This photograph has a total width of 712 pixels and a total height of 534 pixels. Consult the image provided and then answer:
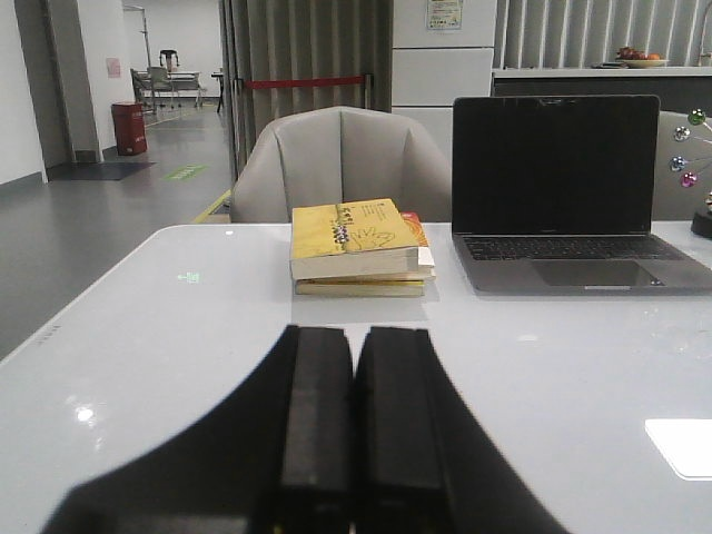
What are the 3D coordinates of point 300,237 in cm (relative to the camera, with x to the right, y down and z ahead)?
(-6.9, -0.6, 66.9)

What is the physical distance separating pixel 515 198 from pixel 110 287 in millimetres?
580

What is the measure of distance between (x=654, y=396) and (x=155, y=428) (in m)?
0.40

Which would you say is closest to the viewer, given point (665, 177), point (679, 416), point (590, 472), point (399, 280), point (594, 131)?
point (590, 472)

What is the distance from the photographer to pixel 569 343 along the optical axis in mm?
538

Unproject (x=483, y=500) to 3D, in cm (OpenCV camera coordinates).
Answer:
(1.6, 3.2, 6.9)

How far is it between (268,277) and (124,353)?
219 millimetres

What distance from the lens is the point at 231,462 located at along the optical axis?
7.2 centimetres

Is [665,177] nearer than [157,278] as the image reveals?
No

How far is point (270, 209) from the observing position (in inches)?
44.22

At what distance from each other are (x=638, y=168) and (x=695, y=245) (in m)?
0.14

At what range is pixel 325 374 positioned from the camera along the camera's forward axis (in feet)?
0.32

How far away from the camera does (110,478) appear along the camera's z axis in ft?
0.22

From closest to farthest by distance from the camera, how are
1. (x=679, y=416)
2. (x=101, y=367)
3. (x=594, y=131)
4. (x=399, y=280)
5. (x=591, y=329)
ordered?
(x=679, y=416)
(x=101, y=367)
(x=591, y=329)
(x=399, y=280)
(x=594, y=131)

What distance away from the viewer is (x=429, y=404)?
0.289 ft

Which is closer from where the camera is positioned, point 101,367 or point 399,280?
point 101,367

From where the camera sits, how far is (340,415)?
87mm

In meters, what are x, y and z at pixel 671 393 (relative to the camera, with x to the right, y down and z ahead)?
(0.261, 0.125, 0.457)

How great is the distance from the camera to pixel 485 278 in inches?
26.59

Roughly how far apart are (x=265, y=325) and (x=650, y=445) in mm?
368

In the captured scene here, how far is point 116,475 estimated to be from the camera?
0.07m

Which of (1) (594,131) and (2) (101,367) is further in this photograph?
(1) (594,131)

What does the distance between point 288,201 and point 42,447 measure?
79.7 cm
